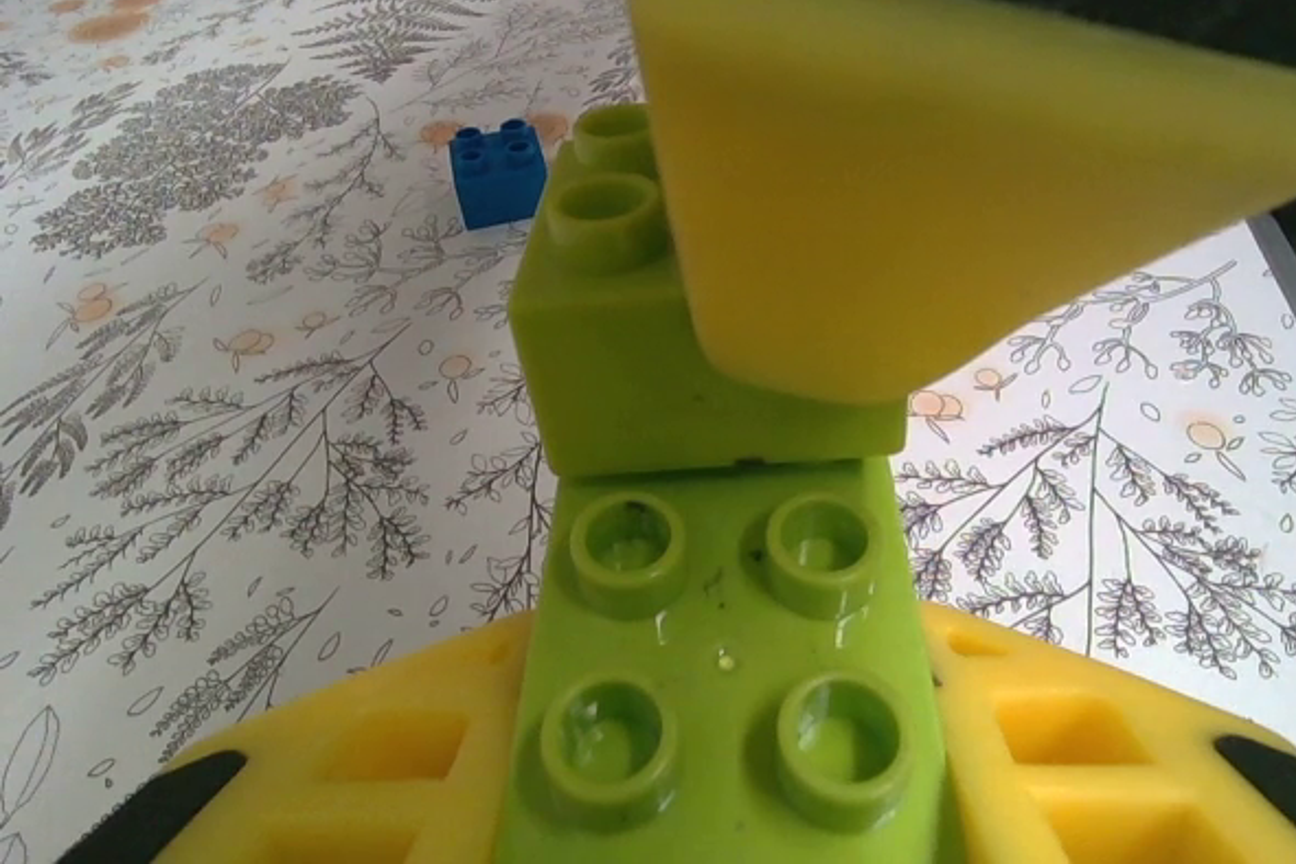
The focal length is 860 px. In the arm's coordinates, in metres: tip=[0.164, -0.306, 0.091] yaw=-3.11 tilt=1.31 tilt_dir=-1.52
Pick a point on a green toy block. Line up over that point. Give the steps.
Green toy block: at (729, 698)
Where the gripper would land: (725, 651)
Offset right in the image ≈ 0.002 m
Offset up in the image ≈ -0.019 m
Image right, in the arm's axes = (cos(yaw), sin(yaw)) = (cos(-3.11), sin(-3.11)) = (-1.000, -0.032)
Image up, in the arm's axes = (-sin(yaw), cos(yaw)) = (0.032, -1.000)
Move = offset right × image right + offset up × image up = 0.002 × (-1.000, -0.032) + (-0.019) × (0.032, -1.000) = (-0.003, 0.019) m
Goal = tip + move = (0.164, -0.306) + (-0.003, 0.019) = (0.161, -0.287) m
Distance to move = √((-0.003)² + 0.019²) = 0.019 m
Lined up before the move (within 0.02 m)? 0.019 < 0.02, so yes
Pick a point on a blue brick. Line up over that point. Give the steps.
Blue brick: at (498, 167)
Where the gripper would land: (725, 651)
Offset right in the image ≈ -0.077 m
Offset up in the image ≈ 0.211 m
Image right, in the arm's axes = (cos(yaw), sin(yaw)) = (cos(-3.11), sin(-3.11)) = (-1.000, -0.032)
Image up, in the arm's axes = (-sin(yaw), cos(yaw)) = (0.032, -1.000)
Move = offset right × image right + offset up × image up = -0.077 × (-1.000, -0.032) + 0.211 × (0.032, -1.000) = (0.084, -0.209) m
Goal = tip + move = (0.164, -0.306) + (0.084, -0.209) = (0.248, -0.515) m
Distance to move = √(0.084² + (-0.209)²) = 0.225 m
Lined up before the move (within 0.02 m)? 0.225 ≥ 0.02, so no
